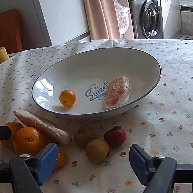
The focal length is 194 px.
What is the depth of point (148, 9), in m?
1.72
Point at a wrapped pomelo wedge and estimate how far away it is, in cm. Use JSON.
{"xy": [117, 92], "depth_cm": 26.9}
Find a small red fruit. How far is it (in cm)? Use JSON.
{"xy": [115, 135], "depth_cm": 21.5}
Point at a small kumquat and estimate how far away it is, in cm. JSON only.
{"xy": [67, 97], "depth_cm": 29.1}
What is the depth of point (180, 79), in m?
0.31
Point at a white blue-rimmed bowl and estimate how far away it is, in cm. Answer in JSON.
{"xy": [149, 60], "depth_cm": 31.1}
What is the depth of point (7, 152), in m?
0.25
